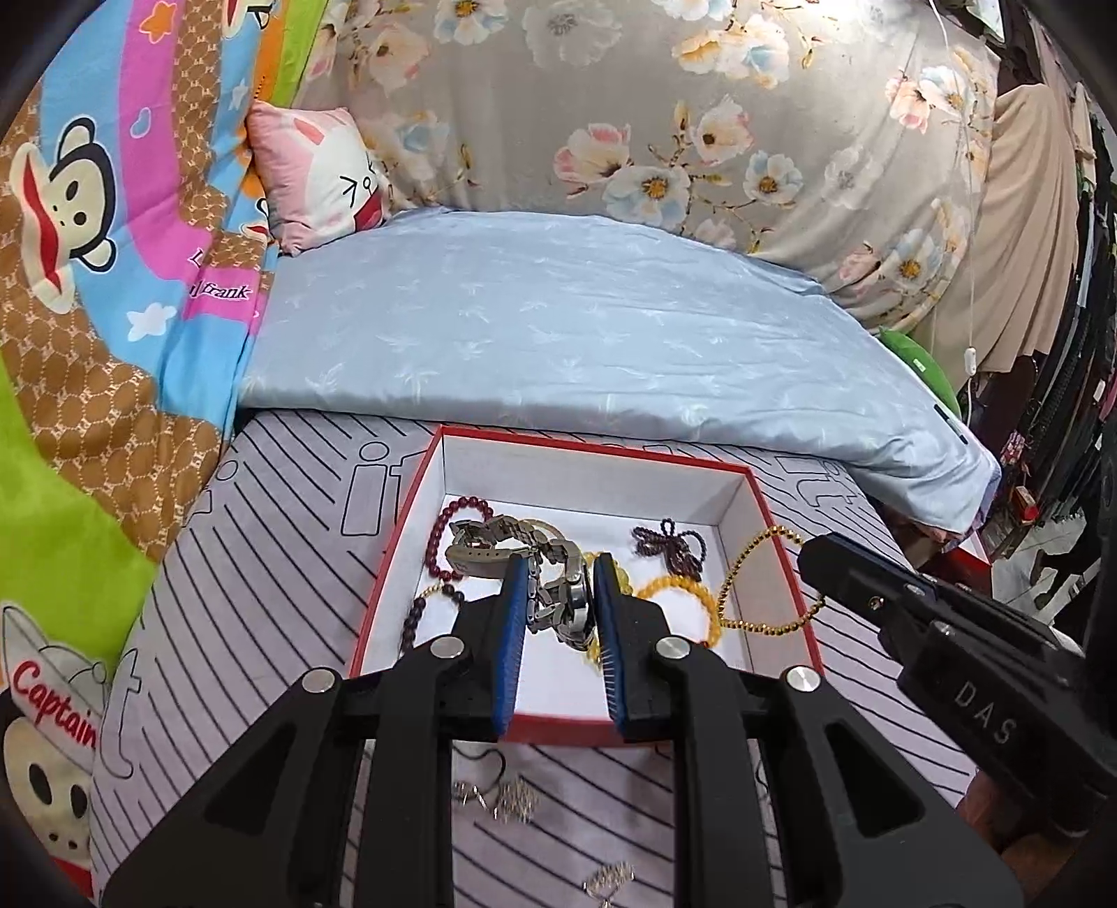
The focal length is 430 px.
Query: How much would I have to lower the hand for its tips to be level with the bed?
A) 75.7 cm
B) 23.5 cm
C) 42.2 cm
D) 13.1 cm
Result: D)
